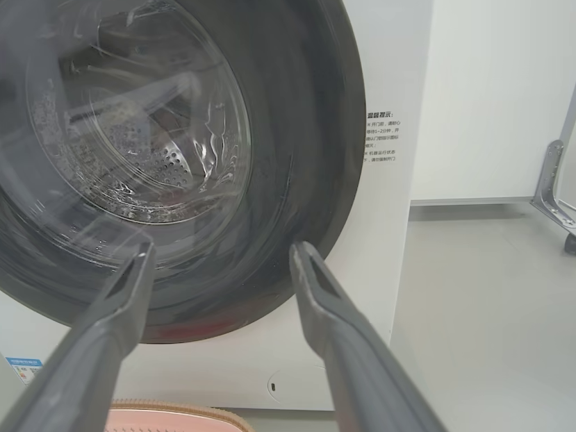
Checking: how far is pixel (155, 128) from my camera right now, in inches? Approx. 14.6 in
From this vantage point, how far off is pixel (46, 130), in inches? Approx. 14.2 in
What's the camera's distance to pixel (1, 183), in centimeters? Approx. 35.7 cm
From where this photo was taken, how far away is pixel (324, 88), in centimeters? Approx. 29.1 cm
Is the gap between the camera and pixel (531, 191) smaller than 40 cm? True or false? False
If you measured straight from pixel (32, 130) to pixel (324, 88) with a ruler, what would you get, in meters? Approx. 0.321 m
